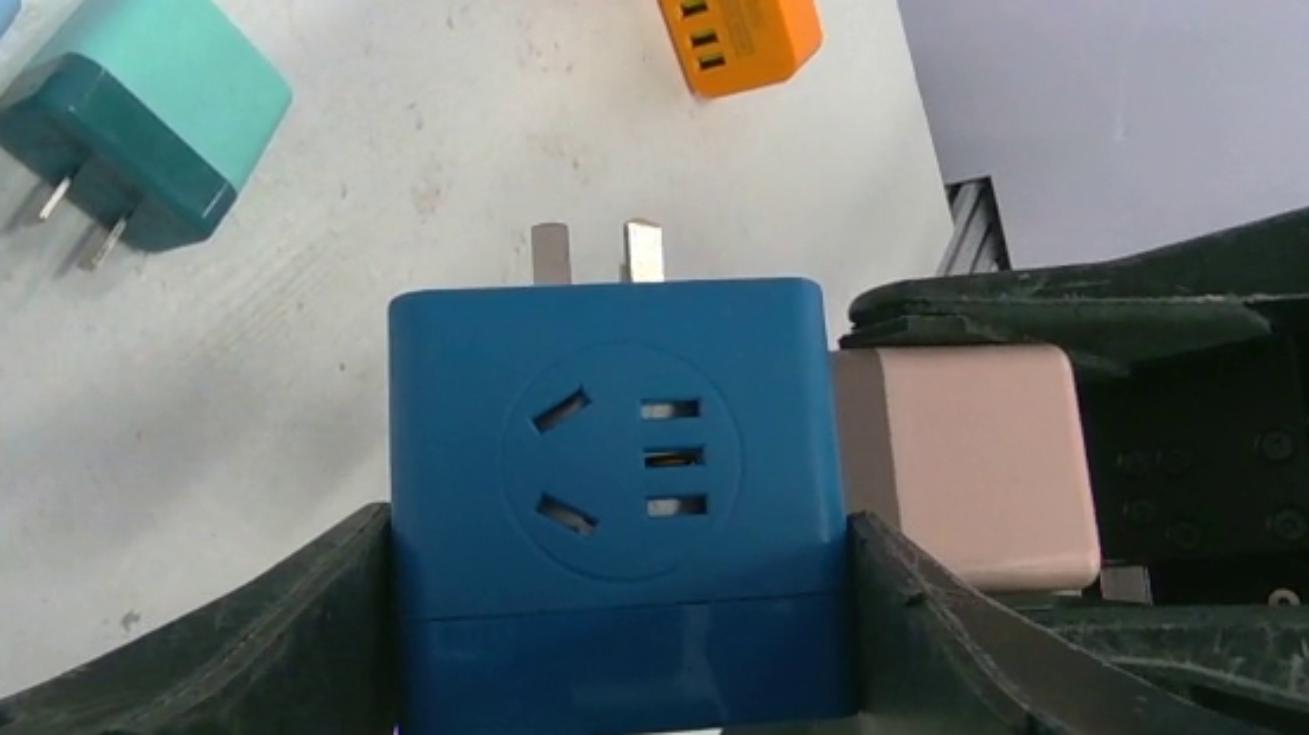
Suppose a person claims the blue cubic plastic socket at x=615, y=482 is farther from the lens than the teal plug. Is that person right or wrong?
a: wrong
b: right
a

To line the teal plug up vertically with the blue cubic plastic socket in the picture, must the teal plug slide to the left?
a: yes
b: no
b

To reach the teal plug starting at the blue cubic plastic socket, which would be the wrong way to move in the image, left or right?
a: right
b: left
a

Suppose a cable pulls the teal plug and the blue cubic plastic socket toward the lens at the same speed. Does the blue cubic plastic socket arrive first?
a: yes
b: no
a

